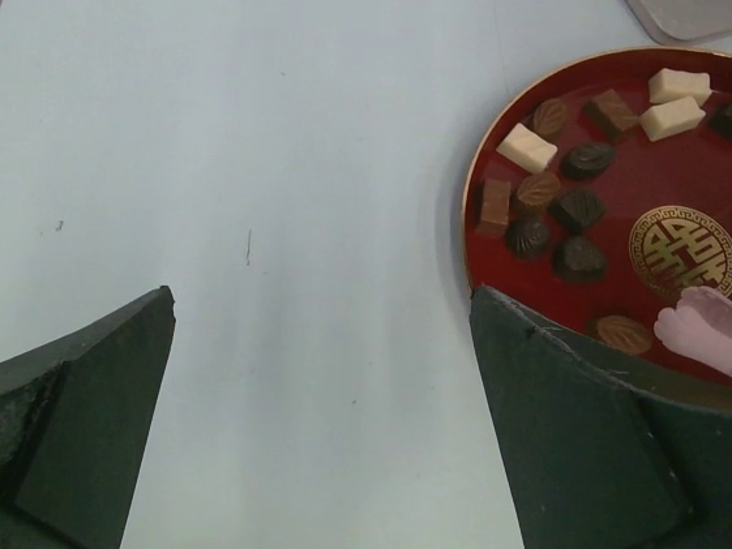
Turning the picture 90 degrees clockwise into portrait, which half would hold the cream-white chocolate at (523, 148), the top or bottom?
bottom

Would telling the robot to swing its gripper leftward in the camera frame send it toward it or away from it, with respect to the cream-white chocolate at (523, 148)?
away from it

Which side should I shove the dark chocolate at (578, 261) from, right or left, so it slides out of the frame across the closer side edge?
left

